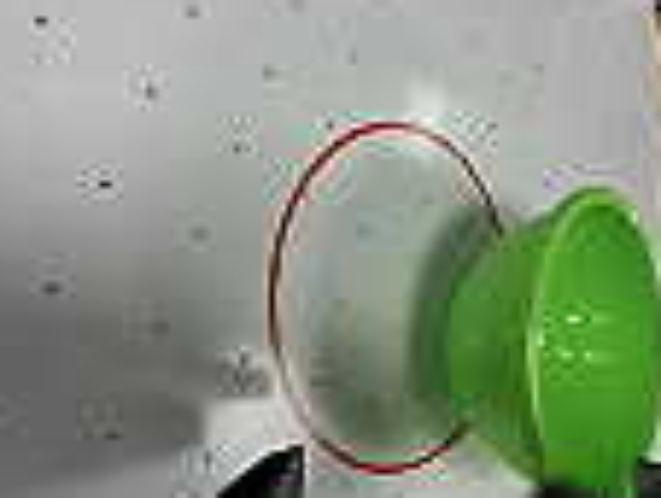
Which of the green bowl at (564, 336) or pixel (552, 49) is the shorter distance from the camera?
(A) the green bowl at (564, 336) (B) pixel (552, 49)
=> (A)
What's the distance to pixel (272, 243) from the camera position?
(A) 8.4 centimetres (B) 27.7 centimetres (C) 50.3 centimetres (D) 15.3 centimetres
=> (D)
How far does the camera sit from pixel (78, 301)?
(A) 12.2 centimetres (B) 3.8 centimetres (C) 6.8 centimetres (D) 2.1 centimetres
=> (A)
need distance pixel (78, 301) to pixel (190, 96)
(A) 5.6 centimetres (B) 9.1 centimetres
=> (A)
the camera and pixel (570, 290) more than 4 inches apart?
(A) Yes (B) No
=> (A)
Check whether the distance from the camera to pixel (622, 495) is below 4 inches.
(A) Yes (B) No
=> (B)
